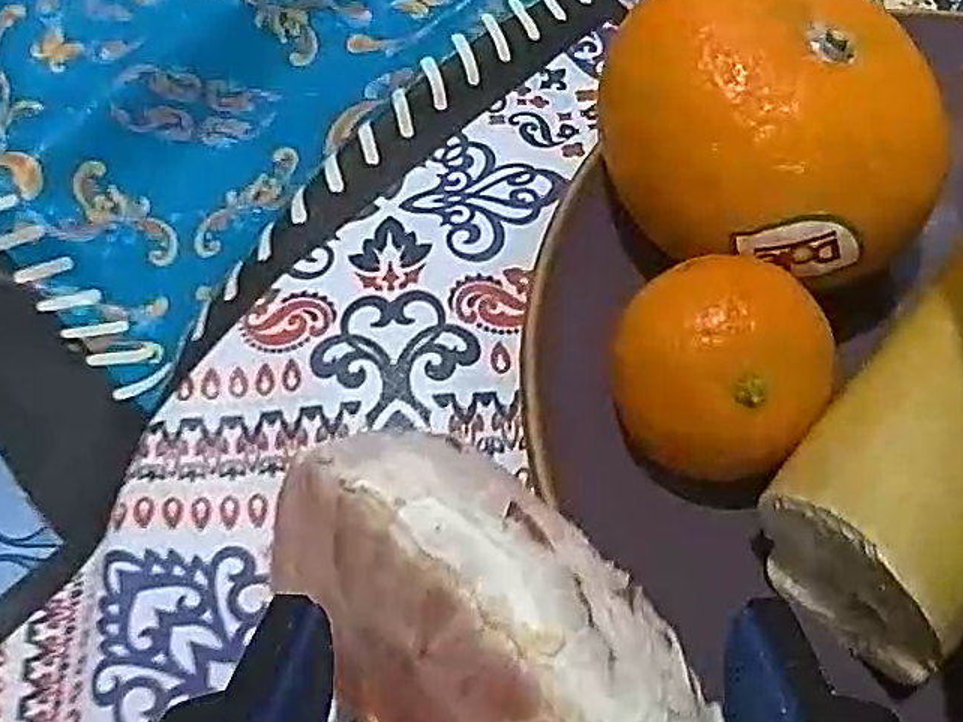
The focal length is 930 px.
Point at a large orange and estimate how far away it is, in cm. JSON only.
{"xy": [770, 110], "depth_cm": 13.1}
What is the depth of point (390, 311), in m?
0.16
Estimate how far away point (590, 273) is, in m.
0.16
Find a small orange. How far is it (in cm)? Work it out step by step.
Location: (719, 361)
Edges: (723, 255), (723, 481)
Size in the image = 481 - 255 = 226 px
Actual size ≈ 3.2 cm
Distance = focal length · actual size / size in the image = 930 · 3.2 / 226 = 13.2 cm
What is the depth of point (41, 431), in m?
0.17
